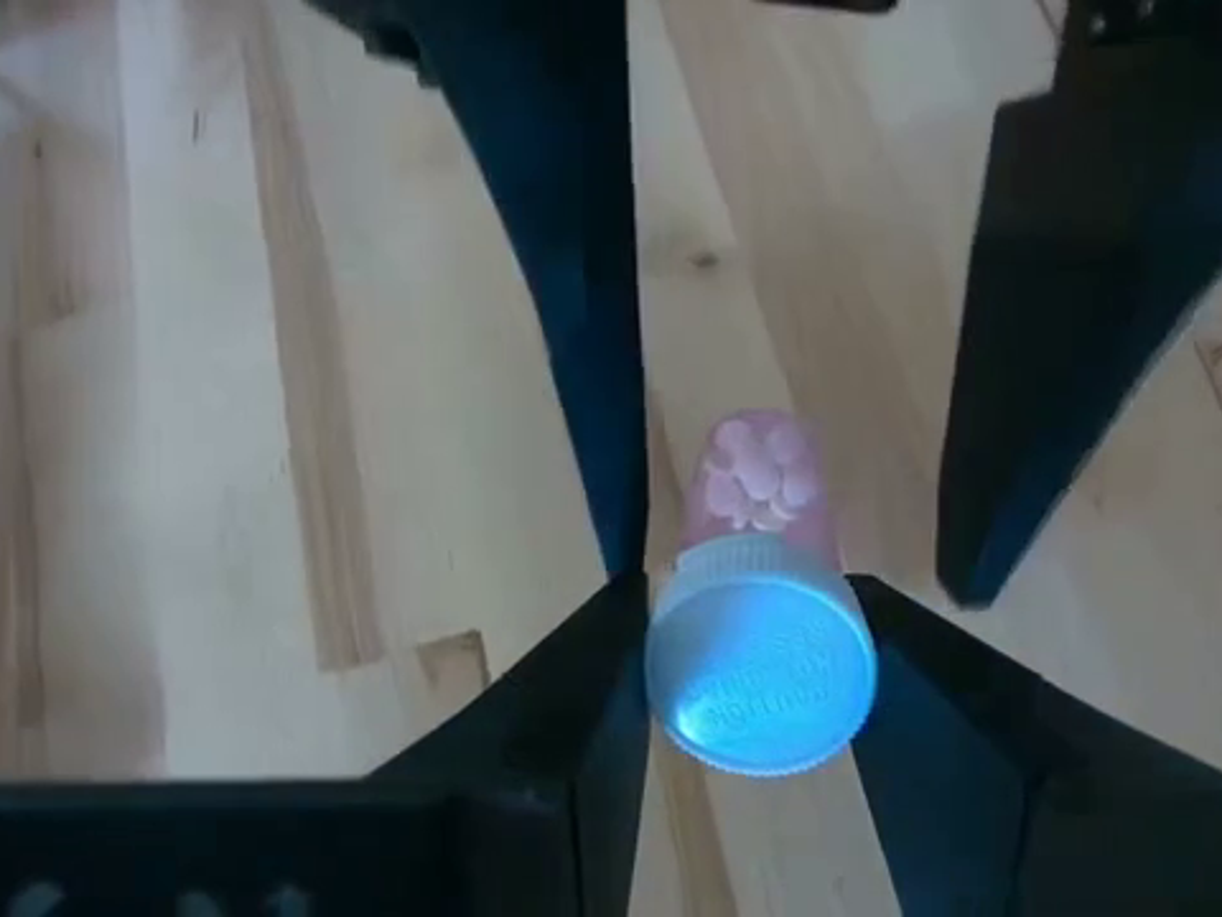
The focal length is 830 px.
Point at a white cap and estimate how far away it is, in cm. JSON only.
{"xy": [762, 663], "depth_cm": 8.8}
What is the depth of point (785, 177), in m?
0.21
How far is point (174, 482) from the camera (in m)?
0.23
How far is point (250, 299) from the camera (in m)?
0.24
